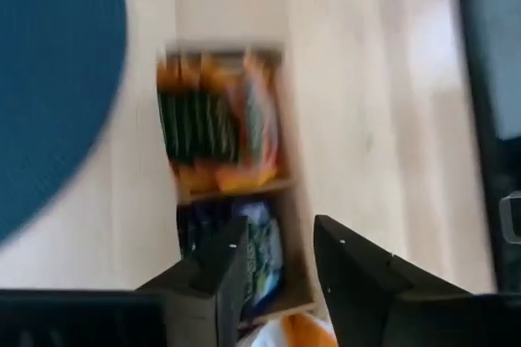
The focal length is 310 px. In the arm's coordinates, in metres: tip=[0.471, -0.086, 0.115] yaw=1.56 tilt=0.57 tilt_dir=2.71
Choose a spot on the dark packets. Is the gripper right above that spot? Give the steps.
Dark packets: at (257, 241)
Going straight down, the gripper lands at: (226, 229)
Gap right in the picture ≈ 0.010 m
Gap up in the picture ≈ -0.007 m
Picture right, in the arm's axes = (cos(yaw), sin(yaw)) = (cos(1.56), sin(1.56)) = (0.011, 1.000)
Picture up, in the arm's axes = (-sin(yaw), cos(yaw)) = (-1.000, 0.011)
Move = gap right × picture right + gap up × picture up = 0.010 × (0.011, 1.000) + (-0.007) × (-1.000, 0.011) = (0.007, 0.010) m
Target = tip + move = (0.471, -0.086) + (0.007, 0.010) = (0.478, -0.076) m
Length of the move = √(0.007² + 0.010²) = 0.012 m
Lined up (within 0.02 m)? 0.012 < 0.02, so yes
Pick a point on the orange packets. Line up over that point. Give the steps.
Orange packets: at (218, 120)
Going straight down, the gripper lands at: (226, 229)
Gap right in the picture ≈ -0.017 m
Gap up in the picture ≈ 0.056 m
Picture right, in the arm's axes = (cos(yaw), sin(yaw)) = (cos(1.56), sin(1.56)) = (0.011, 1.000)
Picture up, in the arm's axes = (-sin(yaw), cos(yaw)) = (-1.000, 0.011)
Move = gap right × picture right + gap up × picture up = -0.017 × (0.011, 1.000) + 0.056 × (-1.000, 0.011) = (-0.056, -0.016) m
Target = tip + move = (0.471, -0.086) + (-0.056, -0.016) = (0.415, -0.102) m
Length of the move = √((-0.056)² + (-0.016)²) = 0.058 m
Lined up before the move (within 0.02 m)? 0.058 ≥ 0.02, so no
